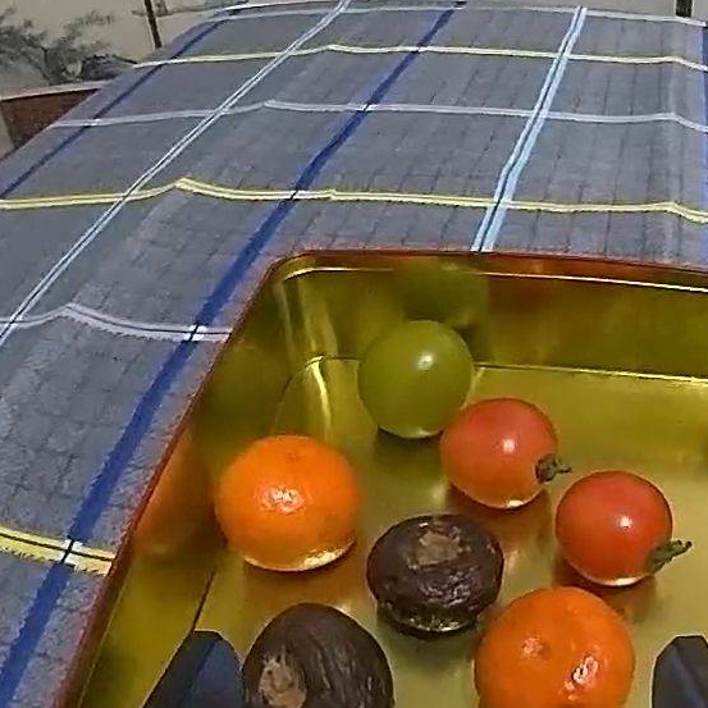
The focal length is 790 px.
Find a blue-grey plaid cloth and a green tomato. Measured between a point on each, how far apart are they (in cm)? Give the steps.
Blue-grey plaid cloth: pixel (677, 142), depth ≈ 39.4 cm
Green tomato: pixel (421, 368), depth ≈ 23.8 cm
Difference in the image plane ≈ 19.4 cm
Depth difference = 39.4 - 23.8 = 15.6 cm
Straight-line distance = √(difference in the image plane² + depth difference²) = √(19.4² + 15.6²) = 24.9 cm
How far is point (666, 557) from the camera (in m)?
0.20
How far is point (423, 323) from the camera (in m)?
0.24
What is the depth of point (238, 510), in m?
0.20
